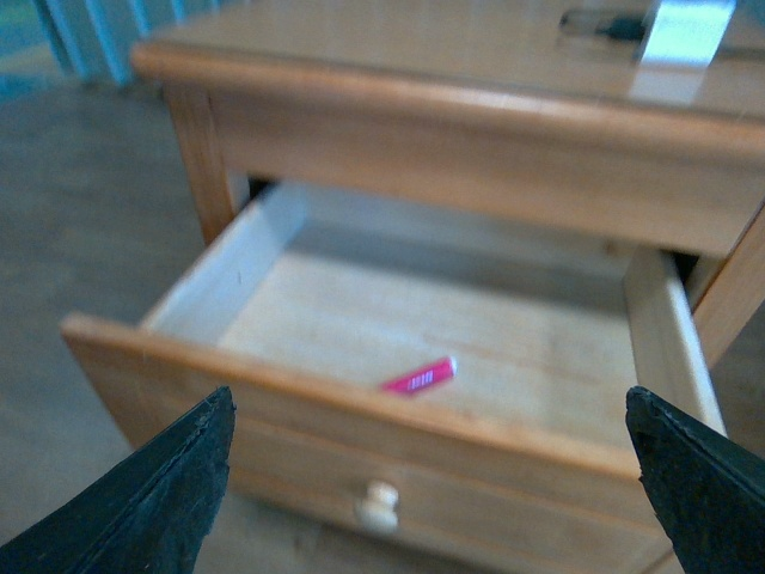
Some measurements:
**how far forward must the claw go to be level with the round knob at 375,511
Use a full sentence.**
Counting only the direction the gripper points, the round knob at 375,511 is ahead of the jaw tips by 8.5 cm.

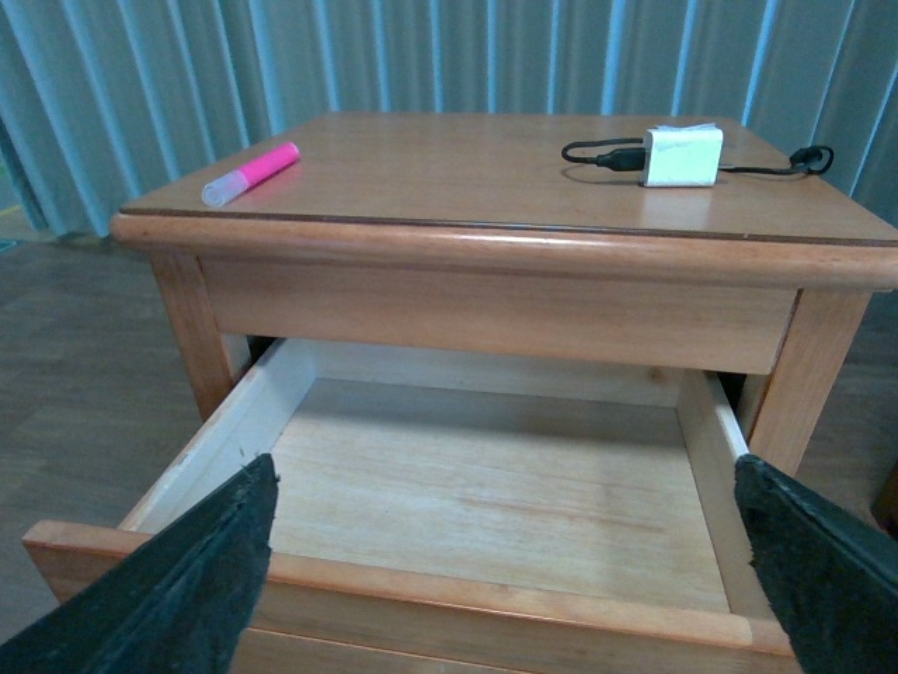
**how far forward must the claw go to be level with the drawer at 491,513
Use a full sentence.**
Counting only the direction the gripper points, the drawer at 491,513 is ahead of the jaw tips by 20.7 cm.

